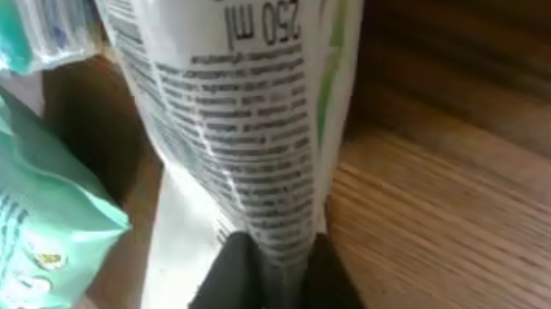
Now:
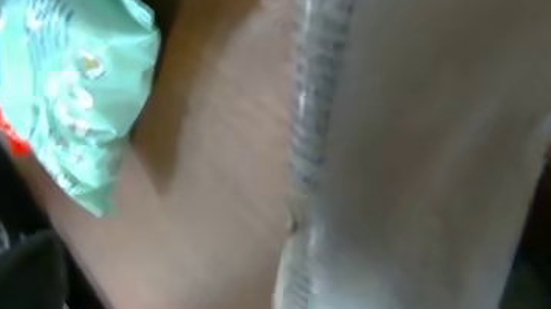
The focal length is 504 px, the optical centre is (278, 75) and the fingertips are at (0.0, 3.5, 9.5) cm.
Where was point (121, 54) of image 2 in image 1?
[86, 245]
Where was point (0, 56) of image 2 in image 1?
out of view
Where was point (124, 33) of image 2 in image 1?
[92, 229]
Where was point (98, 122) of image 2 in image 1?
[52, 301]
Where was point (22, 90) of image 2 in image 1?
out of view
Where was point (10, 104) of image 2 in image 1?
out of view
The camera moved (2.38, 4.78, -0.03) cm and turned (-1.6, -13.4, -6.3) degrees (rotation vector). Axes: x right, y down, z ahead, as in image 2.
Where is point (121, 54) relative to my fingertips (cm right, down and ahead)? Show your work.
Match in image 1: (86, 245)
Lens distortion: small
With the camera's turn undone = (86, 245) rotated by (1.6, 13.4, 6.3) degrees = (198, 205)
Disparity in y = 205 − 54 = 151 px
Pixels from centre = 205 − 75 = 130 px
Depth = (focal length × move down − pixels from centre × move ahead) ÷ disparity = (504 × 4.78 − 130 × (-0.03)) ÷ 151 = (2409.12 − (-3.9)) ÷ 151 = 2413.02 ÷ 151 = 16.0 cm
Right of the camera = (x − centre x) × depth ÷ focal length = (121 − 278) × 16.0 ÷ 504 = -5.0 cm
Down from the camera = (y − centre y) × depth ÷ focal length = (54 − 75) × 16.0 ÷ 504 = -0.7 cm
Offset = (right, down, depth) − fingertips = (-5.0, -0.7, 16.0) − (0.0, 3.5, 9.5) = (-5.0, -4.2, 6.5) cm
Is that point where the fingertips would close? no
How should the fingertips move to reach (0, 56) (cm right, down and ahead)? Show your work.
Match in image 1: out of view, so can't triangulate
Estimated depth ≈ 19.0 cm
Right of the camera = (x − centre x) × depth ÷ focal length = (0 − 278) × 19.0 ÷ 504 = -10.5 cm
Down from the camera = (y − centre y) × depth ÷ focal length = (56 − 75) × 19.0 ÷ 504 = -0.7 cm
Offset = (right, down, depth) − fingertips = (-10.5, -0.7, 19.0) − (0.0, 3.5, 9.5) = (-10.5, -4.2, 9.5) cm
Is that point where the fingertips would close? no
